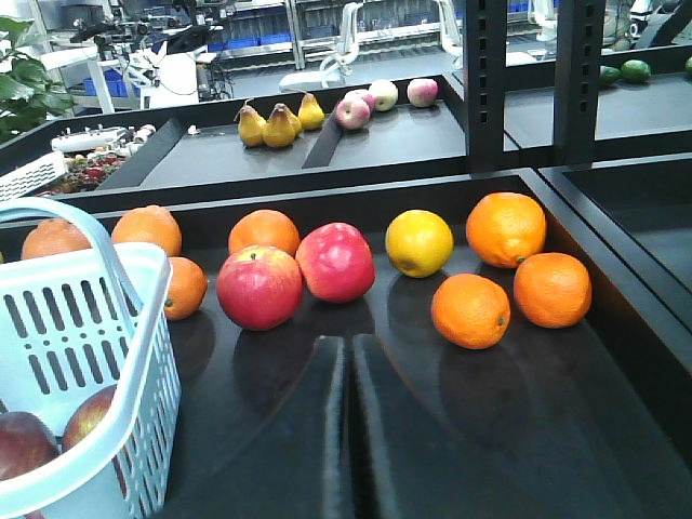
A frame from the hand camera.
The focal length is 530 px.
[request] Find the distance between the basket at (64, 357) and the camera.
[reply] Approx. 510 millimetres
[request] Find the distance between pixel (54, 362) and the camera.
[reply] Approx. 514 millimetres
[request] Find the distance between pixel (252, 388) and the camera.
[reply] Approx. 523 millimetres
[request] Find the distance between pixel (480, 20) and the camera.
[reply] Approx. 707 millimetres
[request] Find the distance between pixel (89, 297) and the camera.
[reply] Approx. 503 millimetres
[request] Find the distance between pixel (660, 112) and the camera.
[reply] Approx. 1150 millimetres
